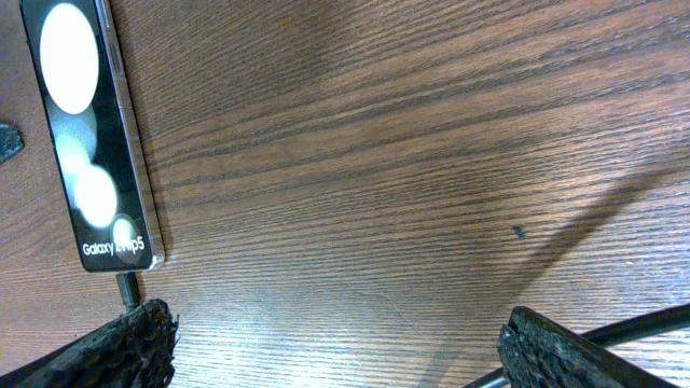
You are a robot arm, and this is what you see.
The gripper should point straight at the phone at (68, 26). How far must it move in each in-plane direction (metres)? Answer in a sentence.
The planar move that aligns the end effector with the phone at (68, 26) is 0.146 meters left and 0.075 meters up.
From the tips of the fingers, how far forward along the approach axis is the phone at (68, 26) (metres)? Answer in a sentence.
Projected onto the approach axis, the distance from the fingertips to the phone at (68, 26) comes to 0.131 meters.
